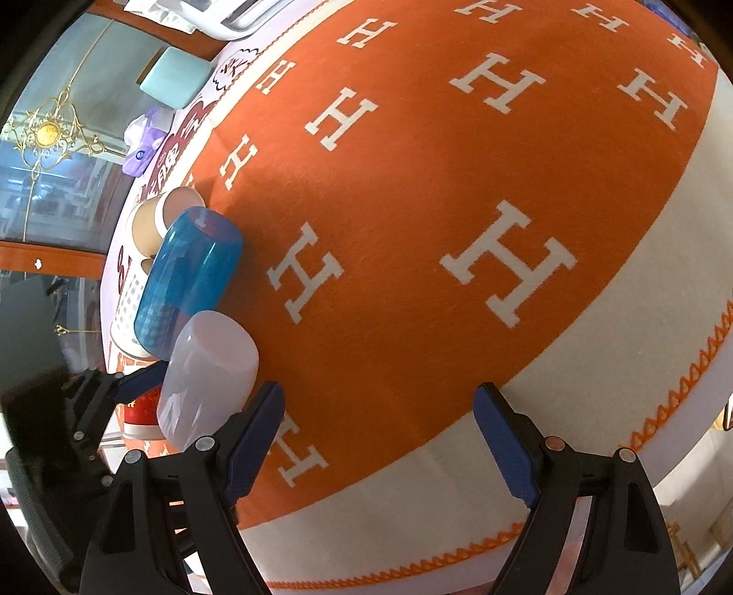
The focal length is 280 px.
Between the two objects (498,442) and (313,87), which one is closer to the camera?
(498,442)

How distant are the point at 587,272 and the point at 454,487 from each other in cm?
12.8

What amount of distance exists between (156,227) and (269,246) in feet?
0.42

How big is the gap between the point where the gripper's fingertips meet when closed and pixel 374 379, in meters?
0.02

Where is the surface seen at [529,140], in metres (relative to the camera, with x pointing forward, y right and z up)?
(0.115, 0.082, 0.095)

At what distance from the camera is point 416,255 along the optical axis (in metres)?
0.14

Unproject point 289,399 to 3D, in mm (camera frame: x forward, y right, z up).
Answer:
(174, -59, -56)

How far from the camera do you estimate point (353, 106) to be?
0.539ft

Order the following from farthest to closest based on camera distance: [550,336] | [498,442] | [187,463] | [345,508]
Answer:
[345,508] → [550,336] → [498,442] → [187,463]

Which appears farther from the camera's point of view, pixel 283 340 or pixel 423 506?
pixel 283 340

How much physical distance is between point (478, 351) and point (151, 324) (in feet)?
0.70

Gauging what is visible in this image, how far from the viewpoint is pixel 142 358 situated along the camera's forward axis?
21.4 cm

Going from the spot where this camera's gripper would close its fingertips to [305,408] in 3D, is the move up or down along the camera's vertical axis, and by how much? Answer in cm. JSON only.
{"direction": "down", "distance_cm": 2.3}

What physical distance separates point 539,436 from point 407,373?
0.250 feet

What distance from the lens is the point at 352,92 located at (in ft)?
0.54

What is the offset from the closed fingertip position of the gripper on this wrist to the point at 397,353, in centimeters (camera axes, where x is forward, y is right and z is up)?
(1.4, 0.9, 1.6)

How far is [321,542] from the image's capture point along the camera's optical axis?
0.16 m

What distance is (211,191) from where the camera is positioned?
23.3cm

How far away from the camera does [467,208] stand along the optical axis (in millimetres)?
131

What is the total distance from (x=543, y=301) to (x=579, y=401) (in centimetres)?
5.2

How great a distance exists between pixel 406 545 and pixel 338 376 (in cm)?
12.2

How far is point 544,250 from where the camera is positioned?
11.4 centimetres

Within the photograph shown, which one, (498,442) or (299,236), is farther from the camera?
(299,236)

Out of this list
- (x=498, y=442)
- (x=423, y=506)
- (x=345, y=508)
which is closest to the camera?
(x=498, y=442)

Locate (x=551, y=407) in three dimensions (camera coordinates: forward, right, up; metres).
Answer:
(0.110, 0.082, -0.044)

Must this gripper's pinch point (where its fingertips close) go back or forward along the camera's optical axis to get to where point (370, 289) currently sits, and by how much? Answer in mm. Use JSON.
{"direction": "forward", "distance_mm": 23}

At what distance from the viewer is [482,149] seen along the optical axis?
0.417ft
